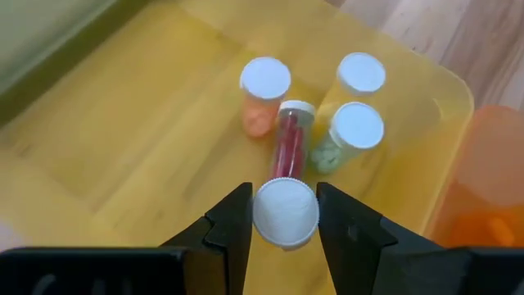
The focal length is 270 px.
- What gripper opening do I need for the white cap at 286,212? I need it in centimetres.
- Roughly 2.3 cm
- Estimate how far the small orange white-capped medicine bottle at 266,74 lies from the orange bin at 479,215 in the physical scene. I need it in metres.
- Roughly 0.184 m
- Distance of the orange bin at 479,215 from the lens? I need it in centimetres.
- Roughly 18.9 cm
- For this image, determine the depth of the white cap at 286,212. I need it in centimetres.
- Roughly 9.2 cm
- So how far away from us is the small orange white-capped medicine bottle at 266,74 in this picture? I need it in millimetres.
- Roughly 140 mm
